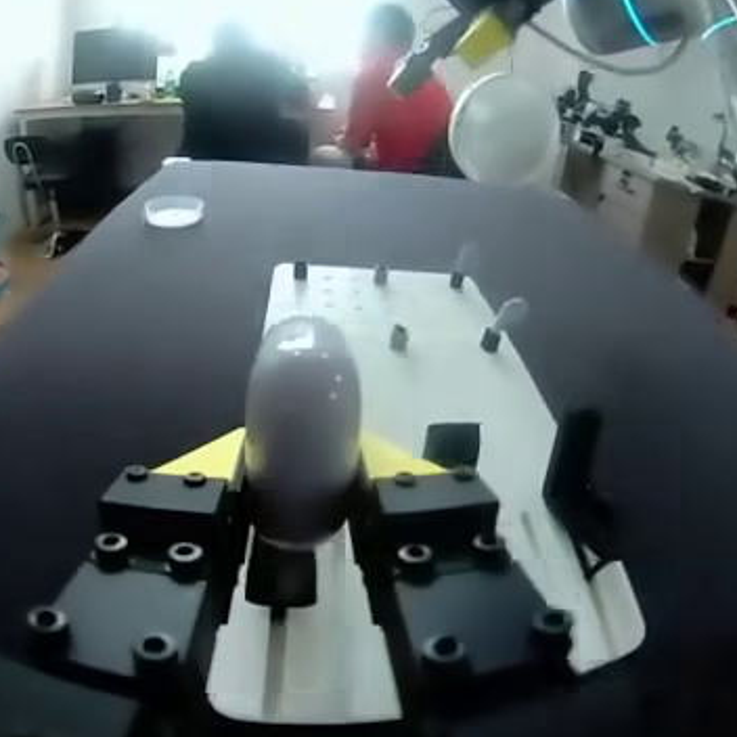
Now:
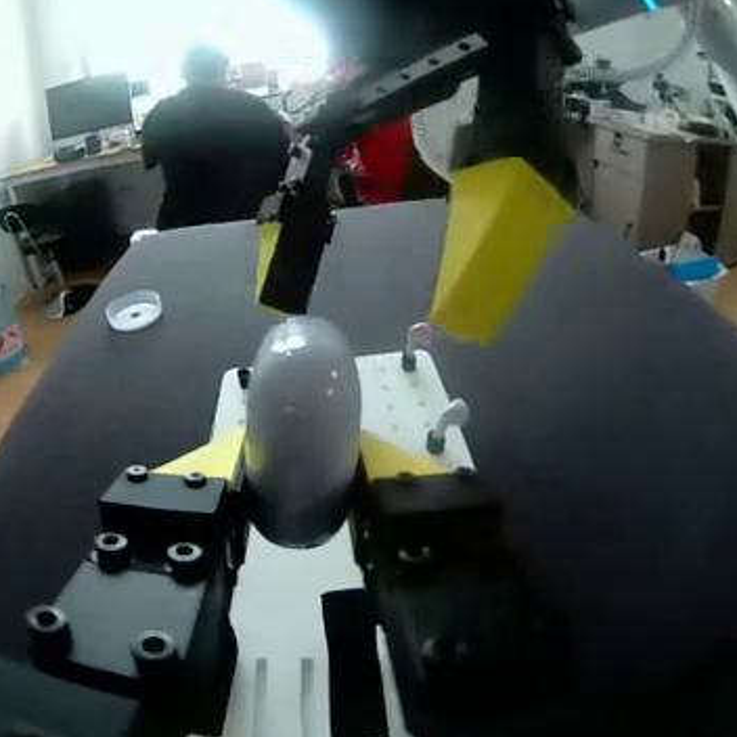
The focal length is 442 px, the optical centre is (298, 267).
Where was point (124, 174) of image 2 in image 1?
[138, 128]
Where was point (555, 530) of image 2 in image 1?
[605, 432]
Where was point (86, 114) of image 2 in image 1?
[111, 63]
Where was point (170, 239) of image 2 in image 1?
[203, 169]
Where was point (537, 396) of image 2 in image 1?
[571, 330]
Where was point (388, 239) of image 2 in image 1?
[421, 199]
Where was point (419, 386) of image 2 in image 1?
[467, 303]
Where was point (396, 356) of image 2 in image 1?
[443, 278]
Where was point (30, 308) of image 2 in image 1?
[20, 244]
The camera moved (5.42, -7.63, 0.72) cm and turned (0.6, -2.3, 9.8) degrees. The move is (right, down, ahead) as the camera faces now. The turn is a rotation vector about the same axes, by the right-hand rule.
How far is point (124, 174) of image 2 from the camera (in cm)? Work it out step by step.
Same point in image 1: (138, 128)
Lens distortion: too large to triangulate
Depth by eye: about 235.7 cm
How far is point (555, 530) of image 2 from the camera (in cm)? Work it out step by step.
Same point in image 1: (605, 432)
Lens distortion: too large to triangulate
Depth by eye: about 17.2 cm
